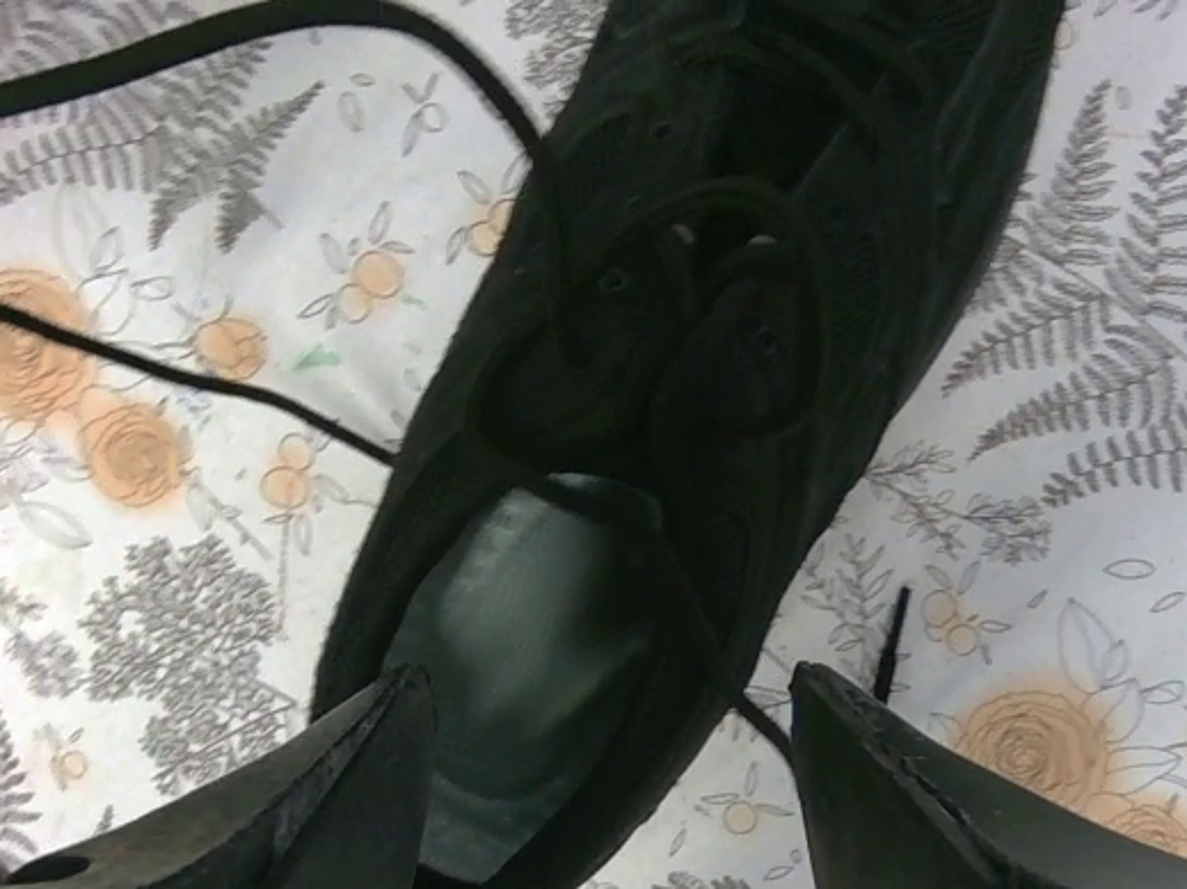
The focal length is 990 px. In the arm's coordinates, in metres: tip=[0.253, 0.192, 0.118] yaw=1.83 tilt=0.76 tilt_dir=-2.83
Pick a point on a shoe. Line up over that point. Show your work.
Shoe: at (790, 138)
Going straight down, the gripper lands at: (620, 648)
Offset right in the picture ≈ 0.031 m
Offset up in the picture ≈ 0.088 m
Picture right, in the arm's axes = (cos(yaw), sin(yaw)) = (cos(1.83), sin(1.83)) = (-0.256, 0.967)
Picture up, in the arm's axes = (-sin(yaw), cos(yaw)) = (-0.967, -0.256)
Move = offset right × picture right + offset up × picture up = 0.031 × (-0.256, 0.967) + 0.088 × (-0.967, -0.256) = (-0.093, 0.007) m
Target = tip + move = (0.253, 0.192) + (-0.093, 0.007) = (0.160, 0.199) m
Distance to move = √((-0.093)² + 0.007²) = 0.093 m
Lined up already (within 0.02 m)? 0.093 ≥ 0.02, so no
